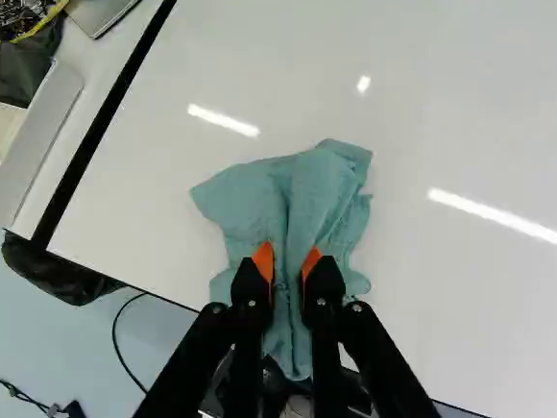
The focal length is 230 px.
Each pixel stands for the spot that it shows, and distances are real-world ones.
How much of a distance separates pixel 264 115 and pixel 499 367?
341 mm

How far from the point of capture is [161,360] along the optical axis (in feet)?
3.246

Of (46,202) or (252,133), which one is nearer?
(252,133)

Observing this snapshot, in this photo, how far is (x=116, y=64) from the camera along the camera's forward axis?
0.361 meters

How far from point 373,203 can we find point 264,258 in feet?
0.467

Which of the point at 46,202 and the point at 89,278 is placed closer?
the point at 46,202

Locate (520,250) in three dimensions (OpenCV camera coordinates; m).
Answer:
(0.245, 0.042, 0.219)

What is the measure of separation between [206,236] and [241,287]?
0.387 feet

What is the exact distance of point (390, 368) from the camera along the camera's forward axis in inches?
3.58

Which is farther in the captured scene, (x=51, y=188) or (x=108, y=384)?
(x=108, y=384)

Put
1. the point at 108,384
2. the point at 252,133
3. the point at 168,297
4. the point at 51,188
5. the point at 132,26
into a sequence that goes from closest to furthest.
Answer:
the point at 168,297 < the point at 252,133 < the point at 51,188 < the point at 132,26 < the point at 108,384

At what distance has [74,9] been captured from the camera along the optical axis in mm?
381

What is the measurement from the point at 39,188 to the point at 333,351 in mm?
441

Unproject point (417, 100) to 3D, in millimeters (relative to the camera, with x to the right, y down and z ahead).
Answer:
(161, -126, 260)

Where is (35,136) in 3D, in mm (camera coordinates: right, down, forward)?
(-335, -99, 318)

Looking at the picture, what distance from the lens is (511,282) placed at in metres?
0.212

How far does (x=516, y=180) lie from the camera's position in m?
0.235

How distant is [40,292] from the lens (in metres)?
1.084

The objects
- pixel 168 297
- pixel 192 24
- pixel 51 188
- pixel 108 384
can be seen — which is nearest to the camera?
pixel 168 297

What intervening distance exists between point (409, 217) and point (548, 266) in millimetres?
149

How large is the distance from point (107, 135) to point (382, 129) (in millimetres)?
317

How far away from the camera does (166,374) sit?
0.093 meters

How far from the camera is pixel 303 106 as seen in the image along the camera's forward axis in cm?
26.4
